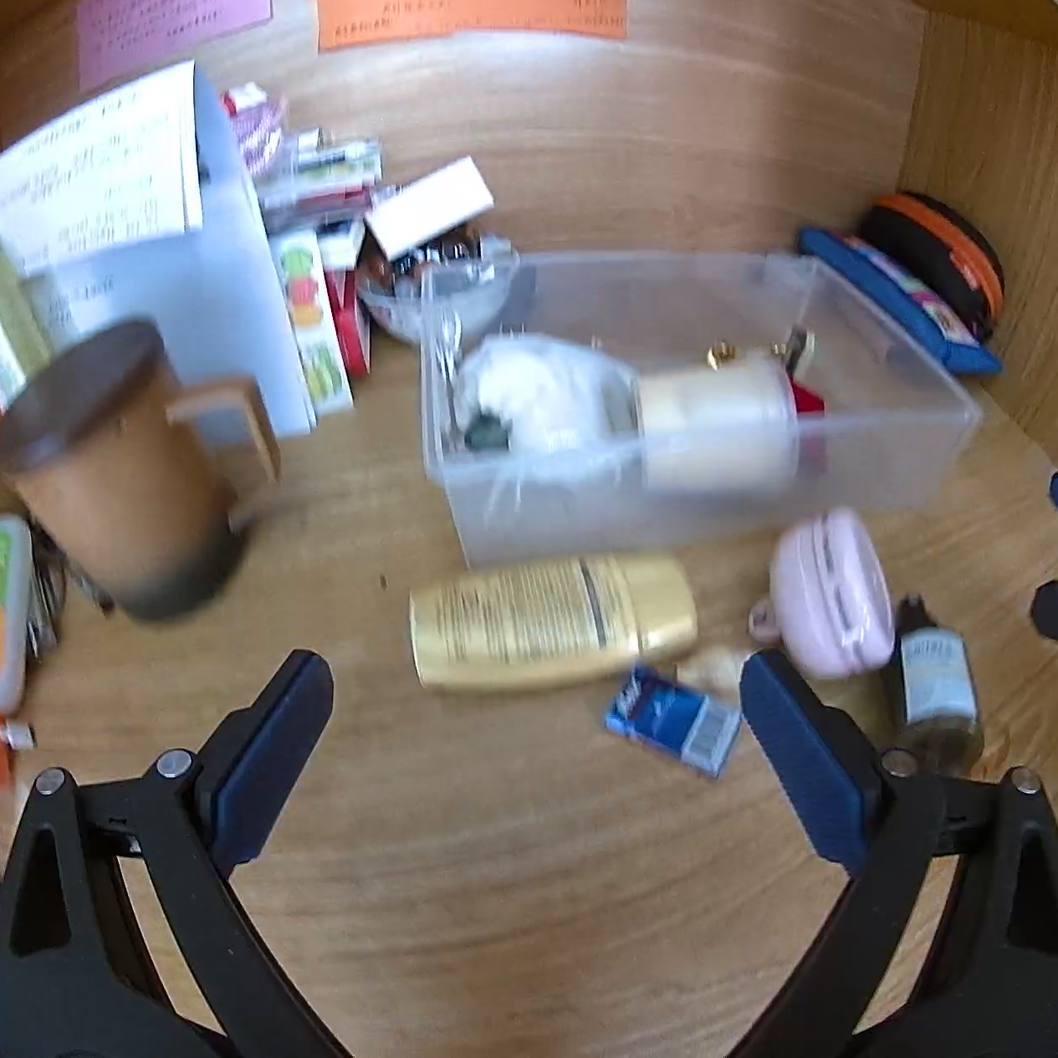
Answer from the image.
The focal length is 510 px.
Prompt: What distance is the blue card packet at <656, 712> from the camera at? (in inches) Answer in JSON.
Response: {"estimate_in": 6.6}

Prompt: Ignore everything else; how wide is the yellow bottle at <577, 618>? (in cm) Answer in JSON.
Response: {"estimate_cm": 4.6}

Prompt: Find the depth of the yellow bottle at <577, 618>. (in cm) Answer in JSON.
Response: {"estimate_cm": 17.4}

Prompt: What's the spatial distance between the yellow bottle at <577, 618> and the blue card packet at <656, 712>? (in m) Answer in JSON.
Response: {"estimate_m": 0.045}

